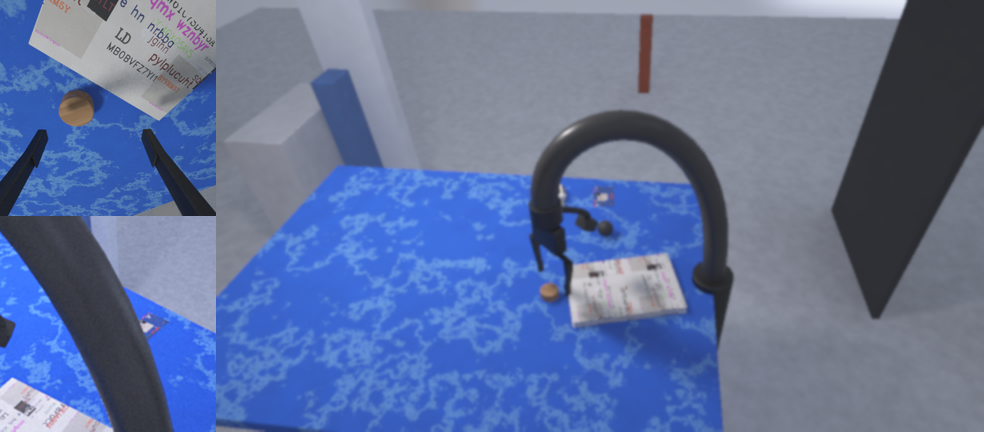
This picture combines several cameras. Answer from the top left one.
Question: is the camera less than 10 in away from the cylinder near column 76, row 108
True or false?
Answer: true

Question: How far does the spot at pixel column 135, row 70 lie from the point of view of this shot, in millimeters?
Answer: 138 mm

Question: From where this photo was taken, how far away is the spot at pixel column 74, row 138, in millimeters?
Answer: 200 mm

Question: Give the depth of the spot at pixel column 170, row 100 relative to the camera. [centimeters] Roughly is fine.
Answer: 16 cm

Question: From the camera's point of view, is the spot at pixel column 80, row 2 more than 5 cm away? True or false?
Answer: true

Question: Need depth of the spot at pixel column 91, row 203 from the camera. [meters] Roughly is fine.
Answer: 0.31 m

